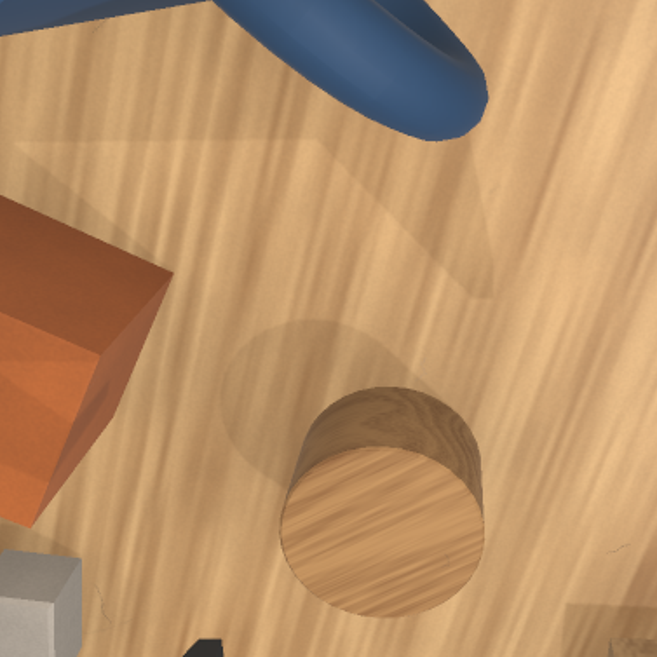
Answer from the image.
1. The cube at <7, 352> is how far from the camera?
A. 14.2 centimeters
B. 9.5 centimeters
A. 14.2 centimeters
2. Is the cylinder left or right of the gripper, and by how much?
left 1.5 centimeters
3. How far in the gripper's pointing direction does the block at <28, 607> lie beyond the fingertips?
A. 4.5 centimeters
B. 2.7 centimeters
A. 4.5 centimeters
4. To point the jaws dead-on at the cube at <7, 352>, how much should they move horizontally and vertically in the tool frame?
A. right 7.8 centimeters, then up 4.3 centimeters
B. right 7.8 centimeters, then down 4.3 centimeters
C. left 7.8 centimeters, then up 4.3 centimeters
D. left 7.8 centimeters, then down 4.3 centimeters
C. left 7.8 centimeters, then up 4.3 centimeters
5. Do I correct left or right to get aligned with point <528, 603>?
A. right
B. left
A. right
